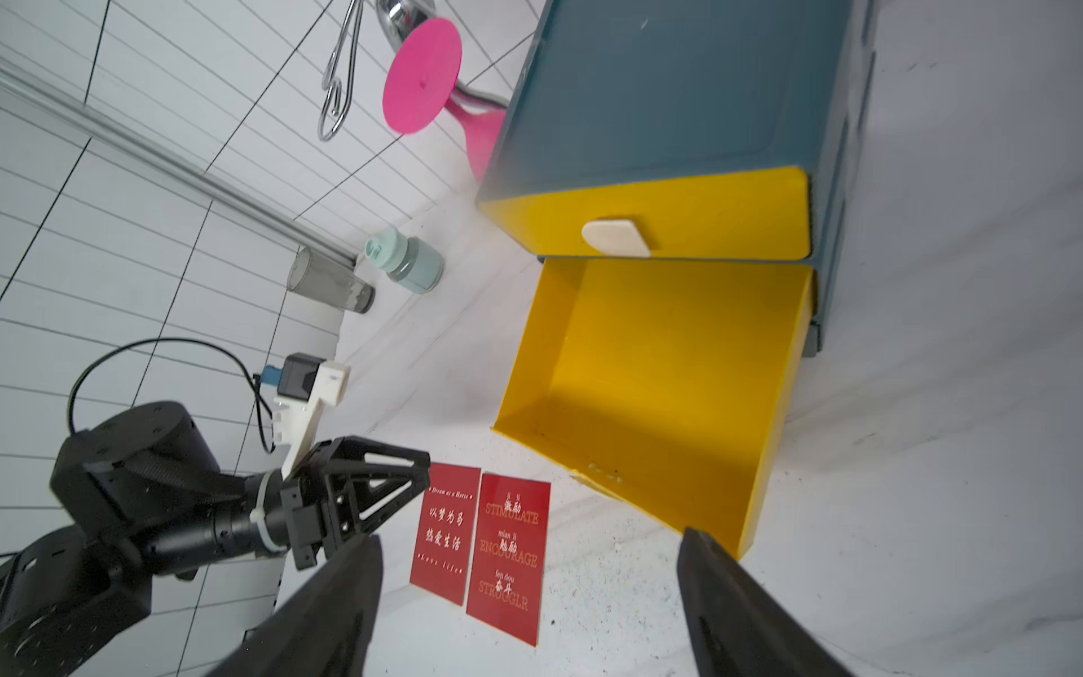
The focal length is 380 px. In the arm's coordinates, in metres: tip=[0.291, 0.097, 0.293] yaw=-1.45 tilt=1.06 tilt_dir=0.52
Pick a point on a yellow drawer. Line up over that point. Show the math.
Yellow drawer: pixel (723, 215)
Going straight down, the gripper lands at: (733, 550)
Gap right in the picture ≈ 0.057 m (measured in the arm's xy plane; from this camera angle, the point appears left of the landing spot)
Gap up in the picture ≈ 0.133 m
Picture right, in the arm's axes = (cos(yaw), sin(yaw)) = (cos(-1.45), sin(-1.45)) = (0.121, -0.993)
Picture up, in the arm's axes = (-sin(yaw), cos(yaw)) = (0.993, 0.121)
Move = gap right * picture right + gap up * picture up = 0.057 * (0.121, -0.993) + 0.133 * (0.993, 0.121) = (0.139, -0.041) m
New position = tip + move = (0.291, 0.097) + (0.139, -0.041) = (0.430, 0.056) m
Distance to move = sqrt(0.139^2 + (-0.041)^2) = 0.145 m
Lined up to begin with (within 0.02 m)? 0.145 >= 0.02, so no
